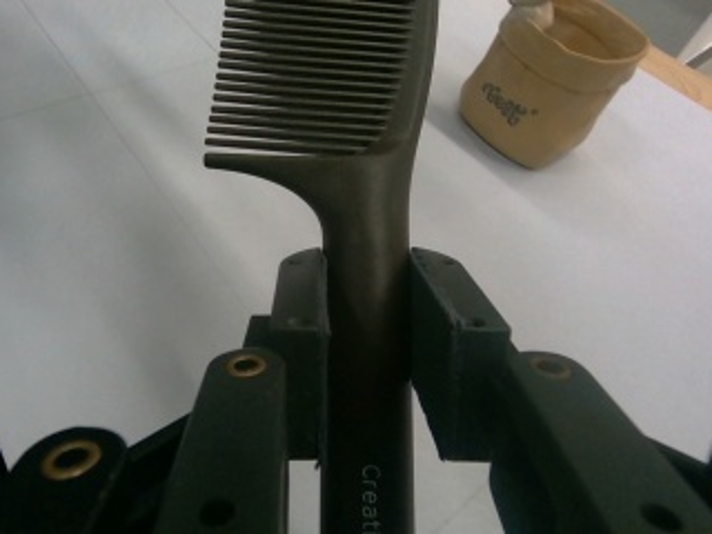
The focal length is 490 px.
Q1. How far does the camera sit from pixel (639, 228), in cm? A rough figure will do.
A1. 30 cm

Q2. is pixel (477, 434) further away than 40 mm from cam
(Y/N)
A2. Y

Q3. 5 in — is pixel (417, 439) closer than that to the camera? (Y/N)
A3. N

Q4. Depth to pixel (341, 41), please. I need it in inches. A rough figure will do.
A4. 4 in

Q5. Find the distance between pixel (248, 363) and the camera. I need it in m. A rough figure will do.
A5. 0.07 m

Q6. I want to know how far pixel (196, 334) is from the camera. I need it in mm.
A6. 212 mm

